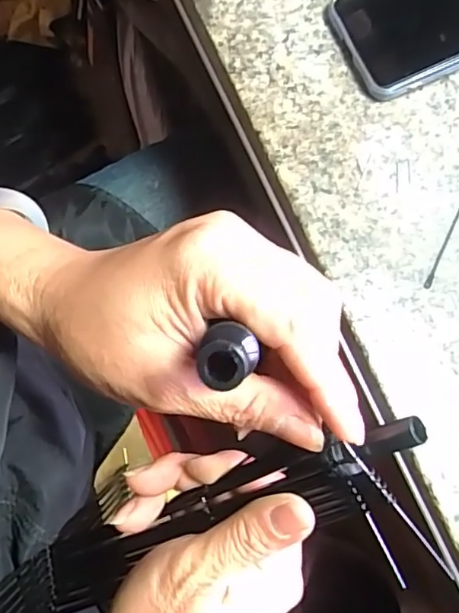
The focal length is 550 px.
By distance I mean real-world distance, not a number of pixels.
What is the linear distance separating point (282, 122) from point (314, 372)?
0.196 m

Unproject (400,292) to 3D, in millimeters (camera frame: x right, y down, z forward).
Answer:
(93, -7, 296)

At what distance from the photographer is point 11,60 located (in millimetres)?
1163

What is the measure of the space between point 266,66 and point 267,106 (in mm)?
28

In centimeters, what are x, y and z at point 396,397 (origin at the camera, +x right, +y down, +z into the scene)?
(8.6, 4.7, 28.3)

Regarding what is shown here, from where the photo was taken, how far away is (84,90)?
115.3 cm

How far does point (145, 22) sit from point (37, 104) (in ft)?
1.750

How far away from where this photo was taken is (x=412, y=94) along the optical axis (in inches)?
12.77

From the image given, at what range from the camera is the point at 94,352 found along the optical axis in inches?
7.24

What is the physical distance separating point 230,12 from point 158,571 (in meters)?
0.312

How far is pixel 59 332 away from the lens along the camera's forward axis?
19.1 centimetres

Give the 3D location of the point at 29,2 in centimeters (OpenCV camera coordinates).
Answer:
(-41.0, -62.2, 111.7)

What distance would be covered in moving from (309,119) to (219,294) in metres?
0.191

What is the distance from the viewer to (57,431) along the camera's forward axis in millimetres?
318

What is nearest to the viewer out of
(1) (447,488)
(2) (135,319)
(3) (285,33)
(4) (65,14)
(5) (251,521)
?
(2) (135,319)

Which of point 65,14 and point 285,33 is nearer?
point 285,33

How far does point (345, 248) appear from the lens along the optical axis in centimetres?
30.1

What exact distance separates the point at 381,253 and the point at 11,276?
0.627ft

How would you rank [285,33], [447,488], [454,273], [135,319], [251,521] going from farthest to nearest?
[285,33]
[454,273]
[447,488]
[251,521]
[135,319]

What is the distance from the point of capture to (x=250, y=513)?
0.209m

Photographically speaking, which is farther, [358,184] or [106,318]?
[358,184]

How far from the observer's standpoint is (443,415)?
0.921 feet
